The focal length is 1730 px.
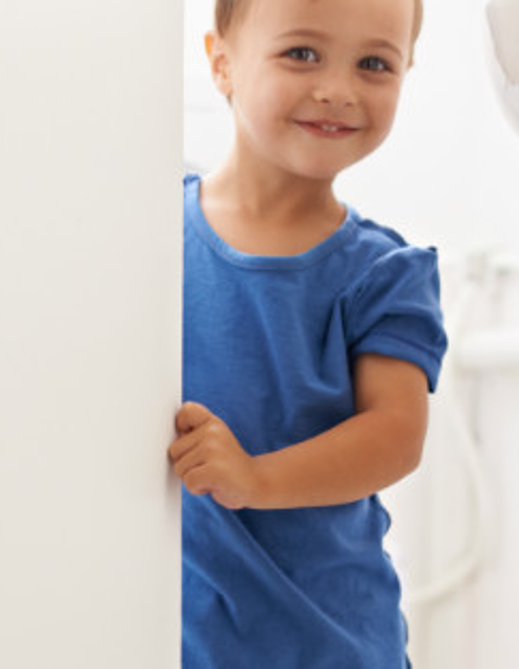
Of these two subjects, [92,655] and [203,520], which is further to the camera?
[203,520]

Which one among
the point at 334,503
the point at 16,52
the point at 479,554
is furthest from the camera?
the point at 479,554

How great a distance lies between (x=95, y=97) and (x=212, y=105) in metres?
0.80

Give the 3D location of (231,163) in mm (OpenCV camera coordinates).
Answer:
(-20, -126, 1300)

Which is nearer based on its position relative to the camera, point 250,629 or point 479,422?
point 250,629

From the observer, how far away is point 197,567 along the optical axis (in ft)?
4.11

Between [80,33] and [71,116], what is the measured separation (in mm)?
48

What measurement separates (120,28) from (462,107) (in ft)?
3.33

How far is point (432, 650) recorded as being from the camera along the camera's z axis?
200cm

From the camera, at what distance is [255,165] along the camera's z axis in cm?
128

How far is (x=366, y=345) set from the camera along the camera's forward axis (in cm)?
123

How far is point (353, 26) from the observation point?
1196 millimetres

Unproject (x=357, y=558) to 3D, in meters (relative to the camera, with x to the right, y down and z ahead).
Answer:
(0.07, 0.16, 1.26)

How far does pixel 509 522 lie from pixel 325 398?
721 millimetres

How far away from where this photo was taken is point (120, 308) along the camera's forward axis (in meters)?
1.07

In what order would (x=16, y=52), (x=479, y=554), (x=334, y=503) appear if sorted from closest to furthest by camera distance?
(x=16, y=52), (x=334, y=503), (x=479, y=554)

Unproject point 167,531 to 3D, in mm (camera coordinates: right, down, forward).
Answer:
(-59, 127, 1112)

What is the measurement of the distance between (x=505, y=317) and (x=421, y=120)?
254 millimetres

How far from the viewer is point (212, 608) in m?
1.24

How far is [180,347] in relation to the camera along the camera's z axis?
1.13 m

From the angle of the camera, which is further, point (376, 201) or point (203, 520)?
point (376, 201)

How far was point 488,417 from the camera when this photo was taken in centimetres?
194

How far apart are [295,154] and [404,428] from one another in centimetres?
21
